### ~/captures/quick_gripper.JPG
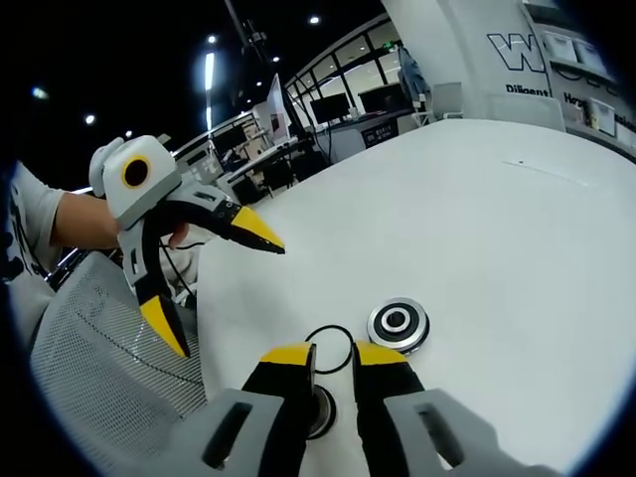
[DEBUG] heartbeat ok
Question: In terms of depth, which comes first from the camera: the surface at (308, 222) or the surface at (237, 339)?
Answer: surface at (237, 339)

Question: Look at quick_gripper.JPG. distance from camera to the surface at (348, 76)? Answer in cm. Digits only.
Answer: 321.7

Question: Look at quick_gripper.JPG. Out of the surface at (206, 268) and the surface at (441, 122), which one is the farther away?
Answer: surface at (441, 122)

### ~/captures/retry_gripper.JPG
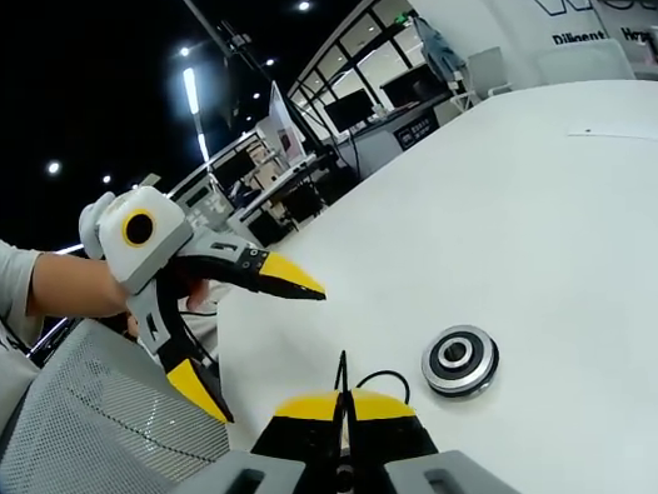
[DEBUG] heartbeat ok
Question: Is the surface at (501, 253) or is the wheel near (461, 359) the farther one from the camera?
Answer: surface at (501, 253)

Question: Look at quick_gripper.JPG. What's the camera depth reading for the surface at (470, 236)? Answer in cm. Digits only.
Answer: 18.6

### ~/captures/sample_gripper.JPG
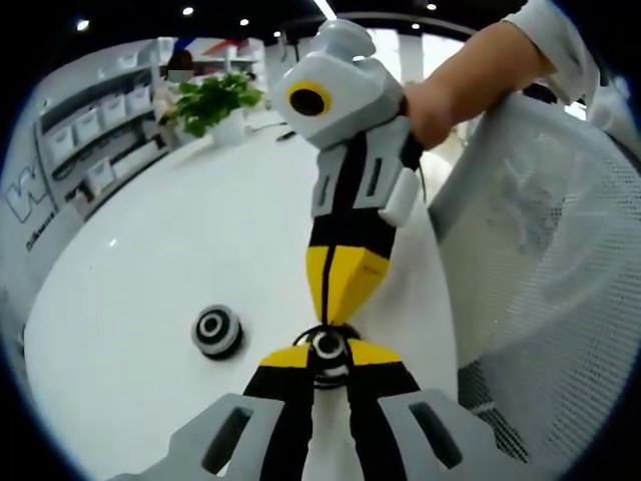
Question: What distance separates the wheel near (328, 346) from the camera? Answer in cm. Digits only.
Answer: 12.5

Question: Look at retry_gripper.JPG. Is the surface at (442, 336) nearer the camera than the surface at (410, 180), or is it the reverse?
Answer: surface at (442, 336)

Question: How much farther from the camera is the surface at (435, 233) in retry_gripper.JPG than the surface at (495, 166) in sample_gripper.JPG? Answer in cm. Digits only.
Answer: 10.8

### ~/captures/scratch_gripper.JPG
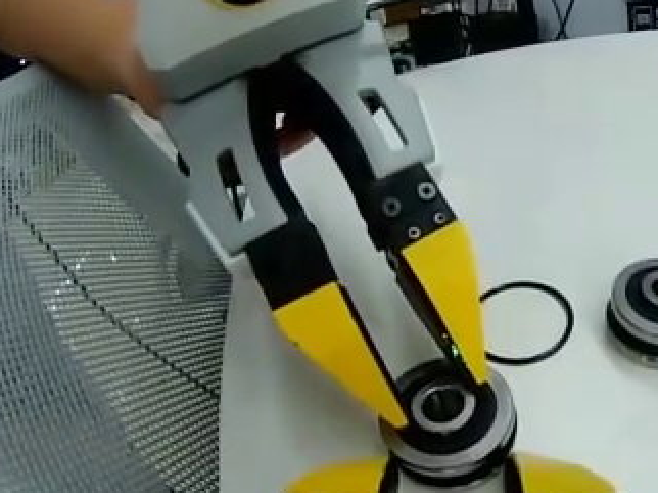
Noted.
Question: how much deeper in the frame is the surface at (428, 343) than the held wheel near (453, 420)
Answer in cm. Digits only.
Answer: 5.3

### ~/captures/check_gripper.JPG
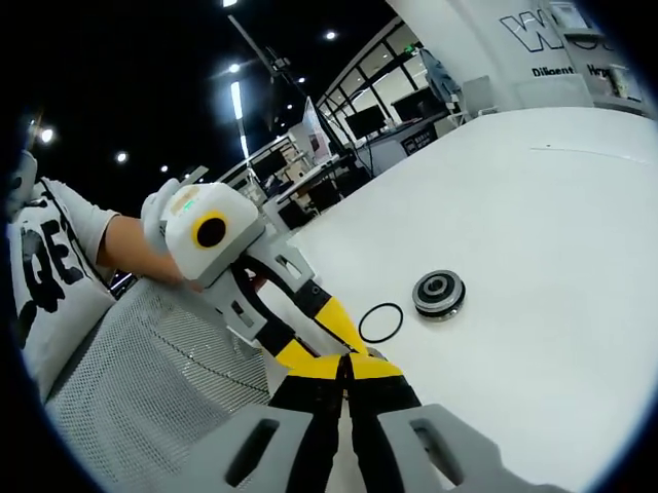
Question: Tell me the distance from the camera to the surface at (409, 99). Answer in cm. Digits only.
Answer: 257.7

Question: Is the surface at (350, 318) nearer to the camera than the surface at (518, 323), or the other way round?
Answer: surface at (518, 323)

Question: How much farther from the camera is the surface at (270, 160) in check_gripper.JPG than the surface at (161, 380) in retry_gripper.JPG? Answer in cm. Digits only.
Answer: 310.9

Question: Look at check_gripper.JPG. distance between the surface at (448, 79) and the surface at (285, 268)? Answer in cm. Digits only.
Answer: 254.4

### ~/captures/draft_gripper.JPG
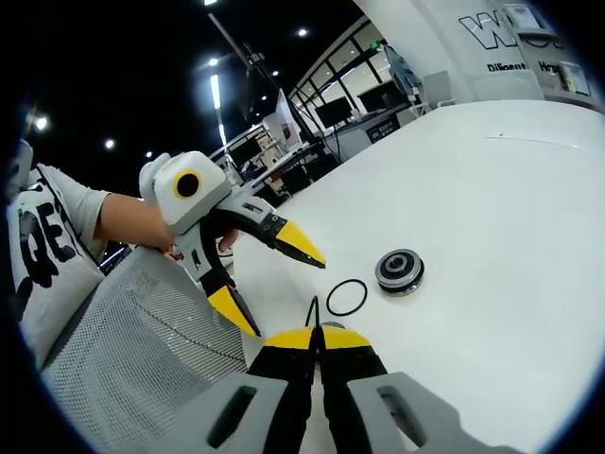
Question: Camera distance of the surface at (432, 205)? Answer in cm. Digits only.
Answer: 22.4

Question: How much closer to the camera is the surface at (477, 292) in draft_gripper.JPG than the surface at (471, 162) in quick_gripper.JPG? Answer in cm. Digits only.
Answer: 21.4

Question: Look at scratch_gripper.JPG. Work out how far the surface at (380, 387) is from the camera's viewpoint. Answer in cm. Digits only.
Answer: 11.8

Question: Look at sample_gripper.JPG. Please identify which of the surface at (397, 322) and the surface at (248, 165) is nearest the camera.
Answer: surface at (397, 322)

